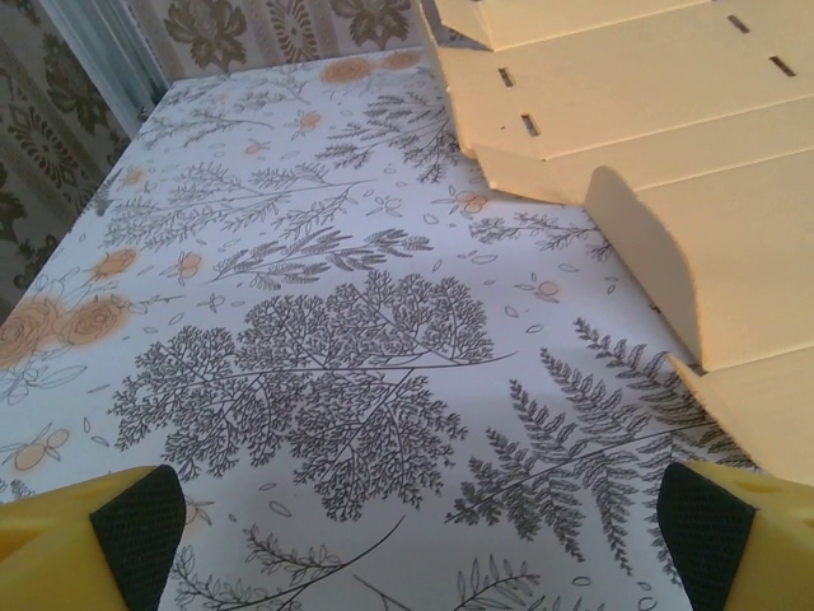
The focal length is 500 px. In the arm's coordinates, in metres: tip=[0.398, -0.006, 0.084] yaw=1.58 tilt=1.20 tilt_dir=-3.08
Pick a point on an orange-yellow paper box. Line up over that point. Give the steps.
Orange-yellow paper box: pixel (662, 167)
Where the gripper would land: (453, 579)
Error right in the picture ≈ 0.115 m
Error up in the picture ≈ 0.173 m
Picture right, in the arm's axes = (cos(yaw), sin(yaw)) = (cos(1.58), sin(1.58)) = (-0.009, 1.000)
Picture up, in the arm's axes = (-sin(yaw), cos(yaw)) = (-1.000, -0.009)
Move = error right · picture right + error up · picture up = 0.115 · (-0.009, 1.000) + 0.173 · (-1.000, -0.009) = (-0.174, 0.113) m
Goal = tip + move = (0.398, -0.006) + (-0.174, 0.113) = (0.224, 0.107) m
Length of the move = √((-0.174)² + 0.113²) = 0.207 m
Lined up to begin with (within 0.02 m)? 0.207 ≥ 0.02, so no
